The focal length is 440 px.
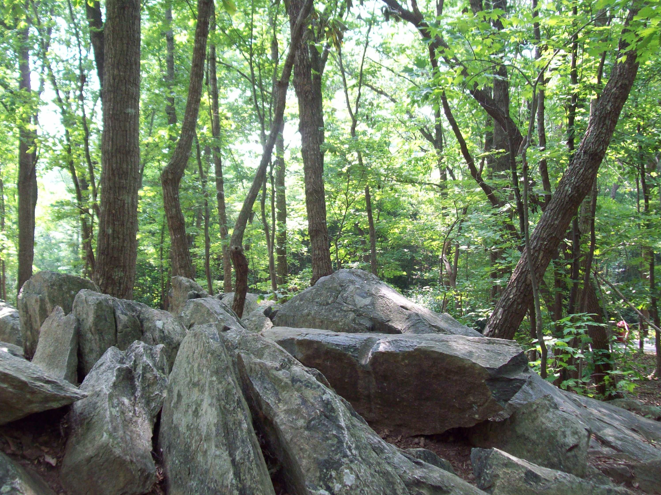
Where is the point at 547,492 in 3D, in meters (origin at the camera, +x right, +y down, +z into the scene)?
(1.33, 1.50, 2.68)

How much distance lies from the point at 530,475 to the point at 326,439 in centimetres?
150

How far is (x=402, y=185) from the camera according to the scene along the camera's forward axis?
12.7m

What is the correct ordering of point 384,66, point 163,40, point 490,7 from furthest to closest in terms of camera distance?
point 384,66
point 163,40
point 490,7

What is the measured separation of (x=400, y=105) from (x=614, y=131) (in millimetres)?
6134

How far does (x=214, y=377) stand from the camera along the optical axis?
2.22 meters

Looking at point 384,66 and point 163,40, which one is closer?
point 163,40

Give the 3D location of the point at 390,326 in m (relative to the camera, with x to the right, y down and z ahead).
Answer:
(0.69, 0.90, 4.99)

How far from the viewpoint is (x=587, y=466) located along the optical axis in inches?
128

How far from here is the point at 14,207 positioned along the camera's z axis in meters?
22.9

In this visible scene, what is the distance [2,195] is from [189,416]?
24.5 m

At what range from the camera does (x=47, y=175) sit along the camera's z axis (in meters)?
23.8

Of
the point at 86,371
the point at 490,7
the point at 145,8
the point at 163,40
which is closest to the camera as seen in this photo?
the point at 86,371

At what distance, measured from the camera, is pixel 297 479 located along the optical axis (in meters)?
2.05

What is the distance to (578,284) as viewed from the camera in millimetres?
7310

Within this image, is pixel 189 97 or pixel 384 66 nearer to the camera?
pixel 189 97

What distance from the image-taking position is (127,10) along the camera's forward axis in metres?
5.38

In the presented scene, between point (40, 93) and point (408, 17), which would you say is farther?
point (40, 93)

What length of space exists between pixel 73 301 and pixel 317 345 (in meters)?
2.18

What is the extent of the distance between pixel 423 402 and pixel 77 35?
35.8ft

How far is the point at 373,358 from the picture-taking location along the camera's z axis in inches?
151

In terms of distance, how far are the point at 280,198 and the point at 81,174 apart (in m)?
6.52

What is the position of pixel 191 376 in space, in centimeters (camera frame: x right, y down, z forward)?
(-74, 69, 231)
